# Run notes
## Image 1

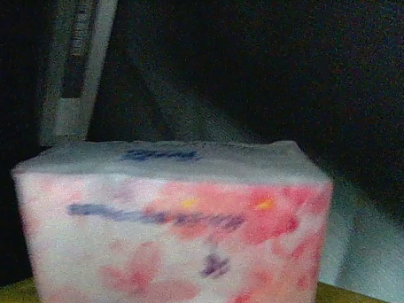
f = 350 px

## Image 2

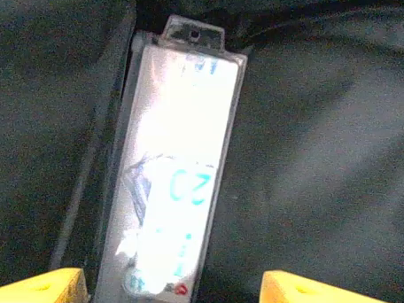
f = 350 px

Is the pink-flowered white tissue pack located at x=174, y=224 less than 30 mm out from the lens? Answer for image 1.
No
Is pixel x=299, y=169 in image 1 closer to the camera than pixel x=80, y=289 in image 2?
Yes
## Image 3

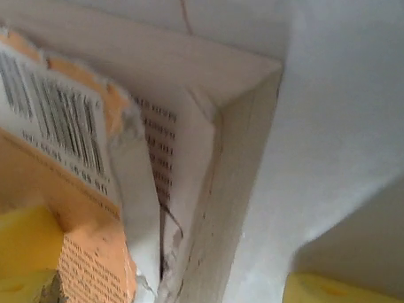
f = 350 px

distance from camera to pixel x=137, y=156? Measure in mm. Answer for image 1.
64
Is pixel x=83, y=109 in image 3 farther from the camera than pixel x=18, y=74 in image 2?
No
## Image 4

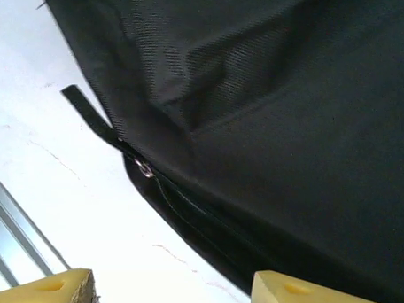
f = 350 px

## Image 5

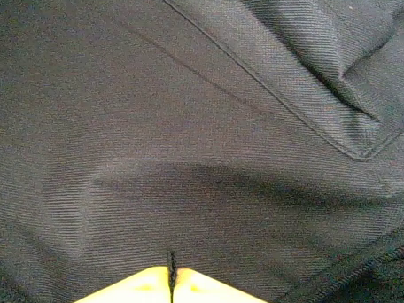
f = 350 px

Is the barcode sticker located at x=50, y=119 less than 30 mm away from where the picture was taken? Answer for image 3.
No
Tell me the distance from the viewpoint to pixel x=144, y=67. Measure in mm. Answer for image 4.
168
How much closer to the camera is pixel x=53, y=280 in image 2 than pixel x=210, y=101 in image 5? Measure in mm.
99
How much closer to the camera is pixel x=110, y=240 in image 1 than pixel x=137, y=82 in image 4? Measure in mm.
130
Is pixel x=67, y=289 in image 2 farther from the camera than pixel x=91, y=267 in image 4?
No
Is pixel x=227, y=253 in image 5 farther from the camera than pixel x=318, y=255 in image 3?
Yes
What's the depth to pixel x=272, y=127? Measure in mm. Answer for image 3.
76
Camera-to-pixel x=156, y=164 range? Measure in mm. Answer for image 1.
61
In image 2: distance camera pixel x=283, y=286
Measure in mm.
80
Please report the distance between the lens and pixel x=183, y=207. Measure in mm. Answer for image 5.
154
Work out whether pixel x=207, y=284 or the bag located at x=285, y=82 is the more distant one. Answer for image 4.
pixel x=207, y=284
